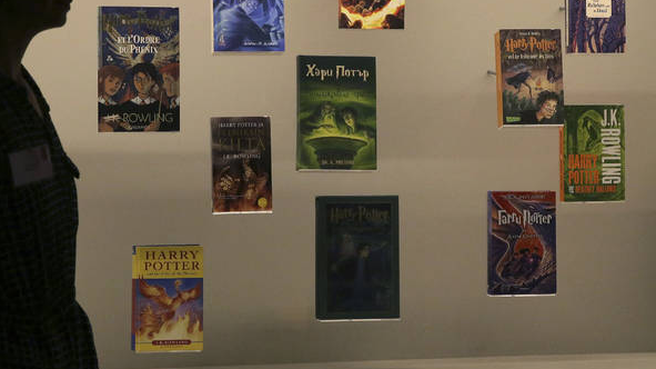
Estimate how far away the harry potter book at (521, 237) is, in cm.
301.0
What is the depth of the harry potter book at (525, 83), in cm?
296.9
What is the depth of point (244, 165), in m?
2.848
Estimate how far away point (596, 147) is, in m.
3.045
